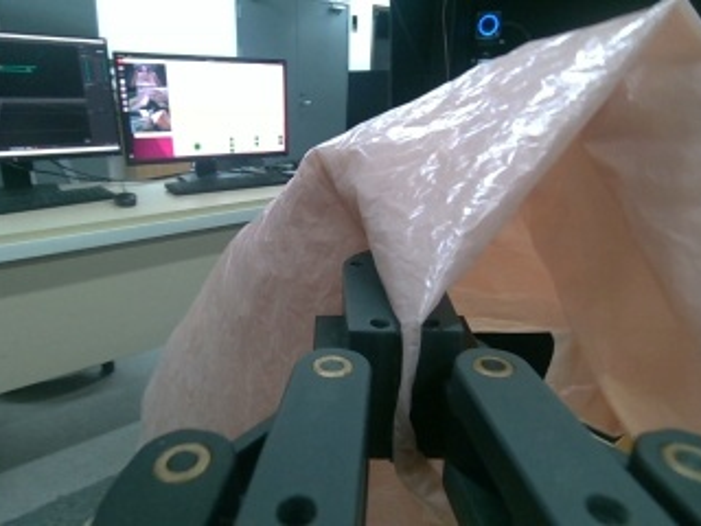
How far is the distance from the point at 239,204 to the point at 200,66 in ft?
1.72

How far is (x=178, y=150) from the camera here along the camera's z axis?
1.63 meters

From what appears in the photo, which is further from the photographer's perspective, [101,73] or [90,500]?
[101,73]

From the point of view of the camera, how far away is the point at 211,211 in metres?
1.38

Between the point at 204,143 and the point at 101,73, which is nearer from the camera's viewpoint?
the point at 101,73

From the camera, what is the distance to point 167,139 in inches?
62.63

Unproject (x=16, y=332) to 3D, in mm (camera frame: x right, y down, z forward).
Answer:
(-839, 174, 1156)

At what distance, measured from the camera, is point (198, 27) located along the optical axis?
4.37 metres

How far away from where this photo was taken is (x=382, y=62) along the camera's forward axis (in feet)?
15.89

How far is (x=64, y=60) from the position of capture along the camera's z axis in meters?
1.36

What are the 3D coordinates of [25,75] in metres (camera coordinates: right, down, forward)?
(-0.927, -0.533, 1.311)

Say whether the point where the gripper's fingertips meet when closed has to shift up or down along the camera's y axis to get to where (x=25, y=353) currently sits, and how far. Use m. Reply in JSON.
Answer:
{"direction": "down", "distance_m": 0.228}

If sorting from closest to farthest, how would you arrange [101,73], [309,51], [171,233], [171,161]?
[171,233] < [101,73] < [171,161] < [309,51]

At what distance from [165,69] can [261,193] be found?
50.8 cm

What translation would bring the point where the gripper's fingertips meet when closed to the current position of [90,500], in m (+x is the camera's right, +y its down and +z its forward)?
(-0.708, 0.636, 1.138)

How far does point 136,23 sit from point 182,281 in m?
3.64

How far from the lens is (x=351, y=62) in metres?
5.60

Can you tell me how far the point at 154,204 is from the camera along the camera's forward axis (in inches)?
54.54

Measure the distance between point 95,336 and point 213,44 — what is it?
13.113 feet

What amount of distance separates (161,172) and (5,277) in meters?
0.78

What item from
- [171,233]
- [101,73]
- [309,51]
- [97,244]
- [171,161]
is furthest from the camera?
[309,51]

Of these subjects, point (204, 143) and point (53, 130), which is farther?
point (204, 143)

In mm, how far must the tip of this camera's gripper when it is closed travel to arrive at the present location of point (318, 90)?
5641

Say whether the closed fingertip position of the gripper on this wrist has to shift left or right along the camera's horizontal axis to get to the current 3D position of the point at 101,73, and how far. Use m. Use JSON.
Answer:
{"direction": "left", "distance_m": 0.770}

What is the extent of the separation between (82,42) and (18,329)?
2.785 feet

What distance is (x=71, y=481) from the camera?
131.1 centimetres

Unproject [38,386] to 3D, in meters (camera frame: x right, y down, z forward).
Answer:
(-1.154, 0.458, 1.706)
